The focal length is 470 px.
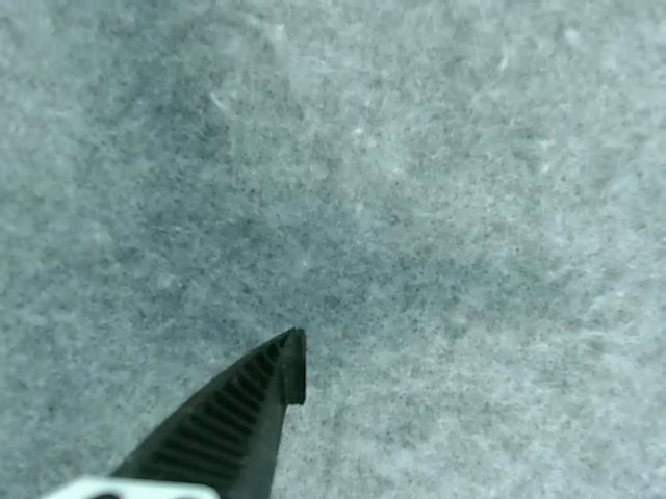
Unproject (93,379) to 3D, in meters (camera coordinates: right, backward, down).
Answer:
(-0.074, -0.139, 0.038)

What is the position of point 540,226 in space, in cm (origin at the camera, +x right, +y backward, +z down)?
(5.9, -14.2, -0.7)

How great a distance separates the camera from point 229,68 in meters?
0.14

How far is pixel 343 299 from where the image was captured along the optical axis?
141mm

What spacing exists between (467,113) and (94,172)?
115mm

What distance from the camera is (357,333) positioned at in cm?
14.0

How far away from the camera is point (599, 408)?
0.458 feet

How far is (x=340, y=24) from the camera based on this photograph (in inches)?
5.72

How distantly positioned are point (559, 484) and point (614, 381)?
35 millimetres

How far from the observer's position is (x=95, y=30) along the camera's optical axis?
0.473ft

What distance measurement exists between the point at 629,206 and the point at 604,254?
17 millimetres

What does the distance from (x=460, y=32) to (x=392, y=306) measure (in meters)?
0.09

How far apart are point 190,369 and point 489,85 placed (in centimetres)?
12.5

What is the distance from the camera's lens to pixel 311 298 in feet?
0.46

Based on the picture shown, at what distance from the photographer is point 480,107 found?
0.14 m

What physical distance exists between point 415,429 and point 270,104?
0.351 feet

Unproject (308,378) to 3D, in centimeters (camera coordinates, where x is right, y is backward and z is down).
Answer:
(-1.1, -14.0, 3.8)

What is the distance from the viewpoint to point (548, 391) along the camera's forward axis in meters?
0.14
